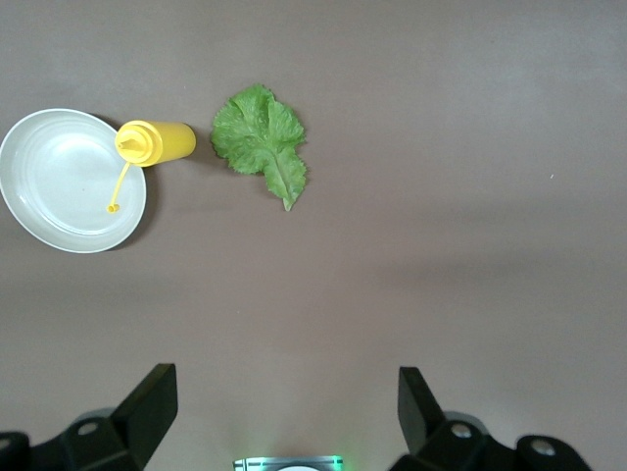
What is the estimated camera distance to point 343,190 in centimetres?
54.8

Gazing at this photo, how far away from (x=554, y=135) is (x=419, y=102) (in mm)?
199

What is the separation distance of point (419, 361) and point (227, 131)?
469mm

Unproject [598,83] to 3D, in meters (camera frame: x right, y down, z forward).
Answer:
(0.385, -0.209, 0.513)

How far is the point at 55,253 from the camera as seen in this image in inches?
22.37

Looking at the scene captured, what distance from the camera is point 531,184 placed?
0.549 metres

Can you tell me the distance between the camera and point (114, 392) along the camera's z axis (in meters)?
0.636

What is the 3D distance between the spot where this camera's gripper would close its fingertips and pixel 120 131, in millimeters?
330

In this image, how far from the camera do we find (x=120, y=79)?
0.502m

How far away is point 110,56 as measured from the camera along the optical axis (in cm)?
49.4

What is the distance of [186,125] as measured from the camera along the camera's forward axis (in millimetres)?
518

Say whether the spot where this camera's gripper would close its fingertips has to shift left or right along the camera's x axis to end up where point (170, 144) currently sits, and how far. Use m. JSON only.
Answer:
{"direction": "left", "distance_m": 0.153}

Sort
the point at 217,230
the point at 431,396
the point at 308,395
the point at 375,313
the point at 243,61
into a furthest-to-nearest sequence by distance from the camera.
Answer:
the point at 308,395 → the point at 375,313 → the point at 217,230 → the point at 243,61 → the point at 431,396

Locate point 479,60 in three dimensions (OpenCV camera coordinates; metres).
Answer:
(0.218, -0.236, 0.502)

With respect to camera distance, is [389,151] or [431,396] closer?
[431,396]

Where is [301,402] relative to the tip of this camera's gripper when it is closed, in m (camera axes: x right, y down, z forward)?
(-0.015, 0.223, 0.483)

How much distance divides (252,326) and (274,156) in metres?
0.271

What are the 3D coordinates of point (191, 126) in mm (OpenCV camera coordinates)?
(-172, -153, 521)

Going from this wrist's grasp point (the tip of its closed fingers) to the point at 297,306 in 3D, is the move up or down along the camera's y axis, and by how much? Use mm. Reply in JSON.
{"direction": "down", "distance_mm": 49}

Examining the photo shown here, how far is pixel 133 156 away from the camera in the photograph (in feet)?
1.260

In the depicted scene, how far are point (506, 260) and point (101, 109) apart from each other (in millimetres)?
626

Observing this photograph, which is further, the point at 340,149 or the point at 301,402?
the point at 301,402

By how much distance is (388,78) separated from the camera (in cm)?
50.7

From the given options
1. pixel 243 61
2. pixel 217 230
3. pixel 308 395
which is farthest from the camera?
pixel 308 395

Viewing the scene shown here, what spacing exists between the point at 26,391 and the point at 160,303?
0.952 ft

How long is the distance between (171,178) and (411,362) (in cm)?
47.6

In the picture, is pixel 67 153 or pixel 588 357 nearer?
pixel 67 153
